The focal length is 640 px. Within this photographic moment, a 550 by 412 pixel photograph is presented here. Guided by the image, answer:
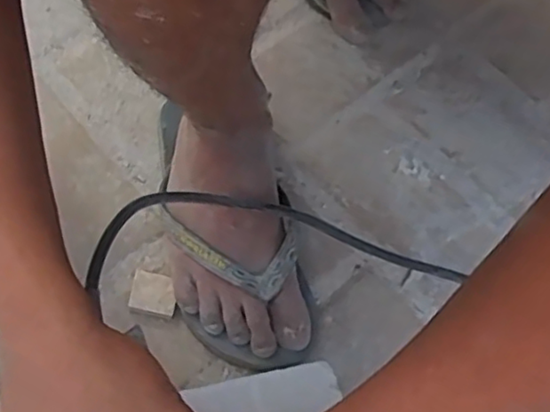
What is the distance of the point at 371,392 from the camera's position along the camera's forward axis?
31.7cm

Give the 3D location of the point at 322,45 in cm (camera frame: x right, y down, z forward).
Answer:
(3.9, -14.8, 63.3)

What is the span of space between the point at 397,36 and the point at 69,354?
0.505m

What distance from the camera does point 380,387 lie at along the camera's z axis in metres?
0.313

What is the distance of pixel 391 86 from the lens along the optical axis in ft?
2.087

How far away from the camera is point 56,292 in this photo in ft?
0.808

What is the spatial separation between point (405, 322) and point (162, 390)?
303 mm

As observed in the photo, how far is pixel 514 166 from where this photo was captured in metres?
0.623

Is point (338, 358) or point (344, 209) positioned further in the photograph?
point (344, 209)

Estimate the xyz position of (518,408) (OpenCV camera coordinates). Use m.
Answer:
(0.093, 0.081, 0.273)

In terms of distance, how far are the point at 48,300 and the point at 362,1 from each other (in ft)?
1.594

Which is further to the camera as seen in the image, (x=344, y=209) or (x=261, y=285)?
(x=344, y=209)

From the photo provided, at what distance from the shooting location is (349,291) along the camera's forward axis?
0.536 m

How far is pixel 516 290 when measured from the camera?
26.9cm

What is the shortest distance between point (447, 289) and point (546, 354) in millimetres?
290

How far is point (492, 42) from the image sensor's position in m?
0.683

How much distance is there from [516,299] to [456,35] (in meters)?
0.460

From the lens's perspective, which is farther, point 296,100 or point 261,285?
point 296,100

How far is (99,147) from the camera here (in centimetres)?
54.8

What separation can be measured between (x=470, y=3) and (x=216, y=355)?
0.437 m

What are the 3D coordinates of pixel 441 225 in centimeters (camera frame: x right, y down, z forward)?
(13.2, 1.9, 57.6)
